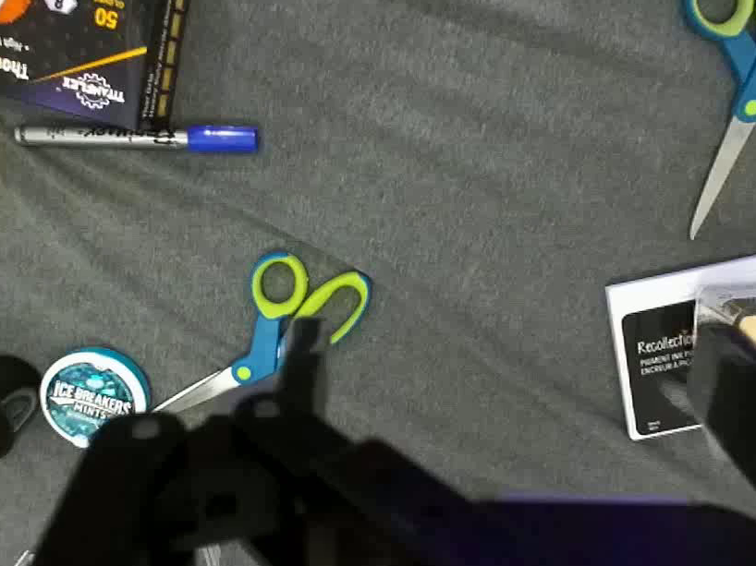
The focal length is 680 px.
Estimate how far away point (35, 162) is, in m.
0.476
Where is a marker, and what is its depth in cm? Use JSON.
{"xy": [200, 138], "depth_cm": 45.2}
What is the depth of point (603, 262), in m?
0.494
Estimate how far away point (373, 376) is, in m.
0.522
